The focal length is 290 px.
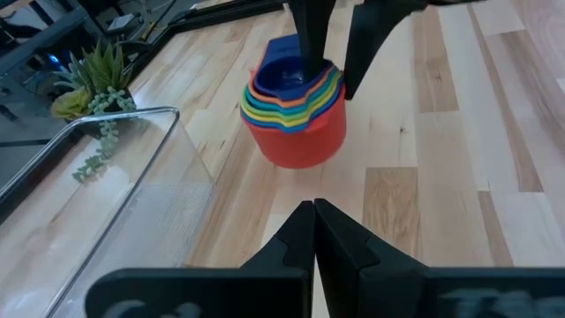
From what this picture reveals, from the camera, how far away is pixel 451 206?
0.23 metres

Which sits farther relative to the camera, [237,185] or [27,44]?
[27,44]

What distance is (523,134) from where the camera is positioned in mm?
248

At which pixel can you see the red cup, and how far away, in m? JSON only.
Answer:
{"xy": [304, 141], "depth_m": 0.201}

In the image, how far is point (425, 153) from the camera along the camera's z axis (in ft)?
0.87

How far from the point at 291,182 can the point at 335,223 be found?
0.21 m

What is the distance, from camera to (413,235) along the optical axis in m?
0.22

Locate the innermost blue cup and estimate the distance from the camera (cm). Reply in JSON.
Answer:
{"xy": [284, 78], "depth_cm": 22.0}

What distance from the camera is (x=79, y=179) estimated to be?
405 mm

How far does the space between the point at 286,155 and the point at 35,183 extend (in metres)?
0.44

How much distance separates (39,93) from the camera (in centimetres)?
286.5

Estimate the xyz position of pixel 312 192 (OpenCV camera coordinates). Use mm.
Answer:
(27, 29, 275)

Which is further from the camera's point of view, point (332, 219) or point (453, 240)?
point (453, 240)

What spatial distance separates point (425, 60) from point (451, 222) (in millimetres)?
225

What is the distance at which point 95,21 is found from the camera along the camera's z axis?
3.17 m

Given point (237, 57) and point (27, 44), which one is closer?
point (237, 57)

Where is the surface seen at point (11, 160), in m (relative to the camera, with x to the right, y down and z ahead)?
(-2.267, -0.016, 2.349)

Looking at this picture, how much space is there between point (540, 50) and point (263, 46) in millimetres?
388

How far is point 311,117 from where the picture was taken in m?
0.19
